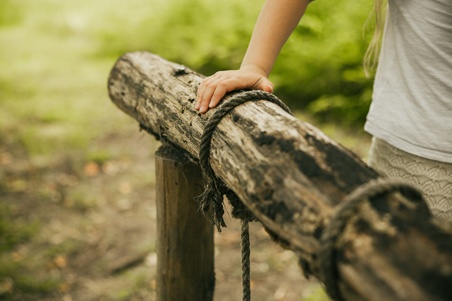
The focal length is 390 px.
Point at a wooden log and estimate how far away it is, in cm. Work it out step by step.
Position in the image: (246, 149)
Edges: (114, 68), (338, 203)
Apparent size = √((338 − 114)² + (203 − 68)²) = 262 px
Actual size ≈ 42.0 cm
Distance from the camera = focal length × actual size / apparent size = 390 × 42.0 / 262 = 62.5 cm
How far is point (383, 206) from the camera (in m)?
0.505
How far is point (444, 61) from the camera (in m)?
0.835
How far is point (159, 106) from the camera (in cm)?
93.6
